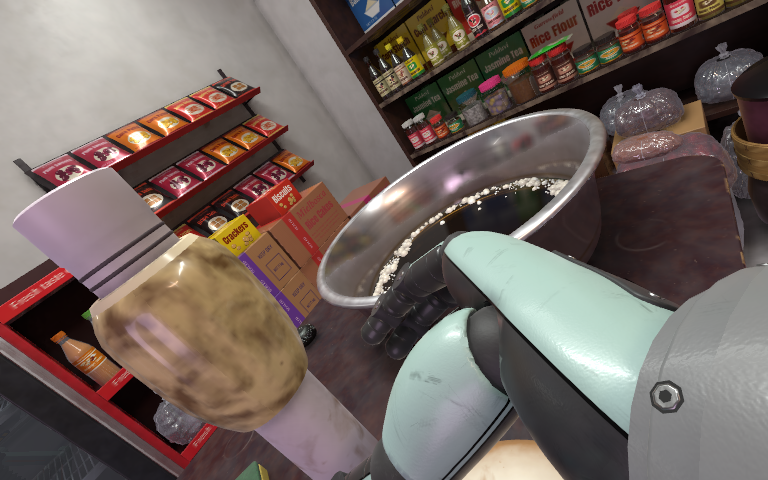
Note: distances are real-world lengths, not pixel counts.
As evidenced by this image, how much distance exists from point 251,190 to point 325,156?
0.81 metres

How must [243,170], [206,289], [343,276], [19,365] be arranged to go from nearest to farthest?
[206,289] → [343,276] → [19,365] → [243,170]

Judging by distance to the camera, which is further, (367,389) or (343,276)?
(343,276)

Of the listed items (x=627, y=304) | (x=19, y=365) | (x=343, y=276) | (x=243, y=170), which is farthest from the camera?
(x=243, y=170)

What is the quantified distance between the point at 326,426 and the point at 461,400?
124 mm

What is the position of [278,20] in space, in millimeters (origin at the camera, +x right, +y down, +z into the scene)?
(-773, -1607, 2642)

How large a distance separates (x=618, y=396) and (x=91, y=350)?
1415mm

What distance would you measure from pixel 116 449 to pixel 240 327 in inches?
46.53

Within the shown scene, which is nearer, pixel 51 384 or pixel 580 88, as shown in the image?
pixel 51 384

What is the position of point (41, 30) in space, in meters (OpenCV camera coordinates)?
(-1.675, -1.024, 1.764)

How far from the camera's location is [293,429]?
6.80 inches

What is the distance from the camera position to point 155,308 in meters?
0.13

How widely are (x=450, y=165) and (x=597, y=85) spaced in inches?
59.26

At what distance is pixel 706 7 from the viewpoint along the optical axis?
1.30m

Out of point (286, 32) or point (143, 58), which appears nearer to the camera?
point (143, 58)

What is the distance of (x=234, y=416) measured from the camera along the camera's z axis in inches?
6.01

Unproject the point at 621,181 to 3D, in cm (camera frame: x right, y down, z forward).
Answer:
(46.2, -11.4, 70.2)

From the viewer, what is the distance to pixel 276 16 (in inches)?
103.50

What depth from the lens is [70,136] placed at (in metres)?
1.77

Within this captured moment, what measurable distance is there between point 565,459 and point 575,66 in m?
1.98

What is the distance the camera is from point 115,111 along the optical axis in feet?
6.30

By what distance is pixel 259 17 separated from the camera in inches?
104.46

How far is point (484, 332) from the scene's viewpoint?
3.33 inches
